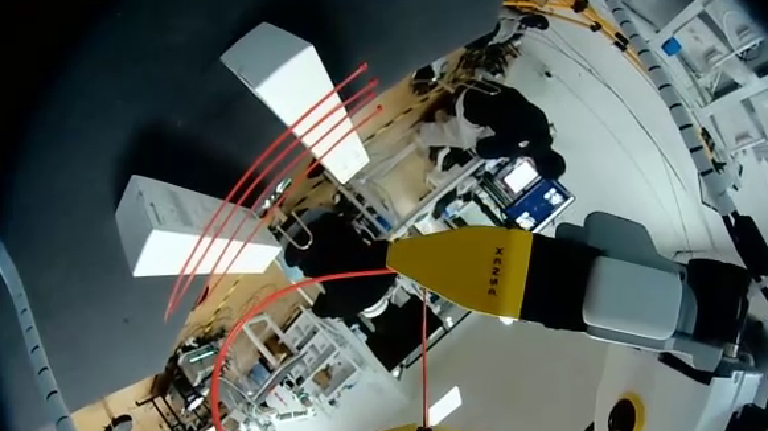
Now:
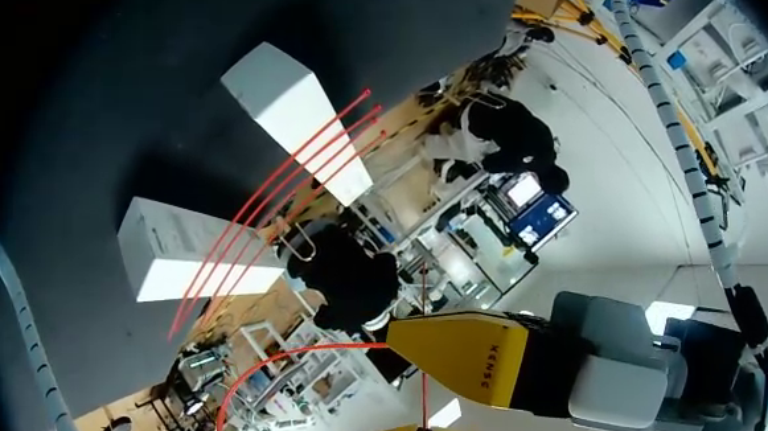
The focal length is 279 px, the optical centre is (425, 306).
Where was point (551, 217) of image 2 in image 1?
[548, 203]
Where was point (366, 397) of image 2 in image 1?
[367, 387]
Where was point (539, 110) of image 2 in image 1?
[535, 97]
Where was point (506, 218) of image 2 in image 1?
[503, 205]
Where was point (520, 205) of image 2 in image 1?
[516, 192]
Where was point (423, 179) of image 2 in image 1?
[419, 167]
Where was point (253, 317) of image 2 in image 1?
[251, 310]
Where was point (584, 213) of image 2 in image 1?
[581, 198]
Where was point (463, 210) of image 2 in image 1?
[459, 197]
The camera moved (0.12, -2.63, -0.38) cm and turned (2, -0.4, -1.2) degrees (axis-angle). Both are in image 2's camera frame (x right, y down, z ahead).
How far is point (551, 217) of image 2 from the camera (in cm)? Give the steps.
Match in image 1: (548, 203)
Lens distortion: too large to triangulate
Depth by eye ≈ 220.6 cm
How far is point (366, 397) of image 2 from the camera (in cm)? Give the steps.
Match in image 1: (367, 387)
Lens distortion: small
Corrected for the turn = (367, 387) rotated by (-2, 0.4, 1.2) degrees = (367, 396)
Disparity in x = 367 - 366 = 1 px, too small to triangulate
Depth by eye ≈ 488.6 cm
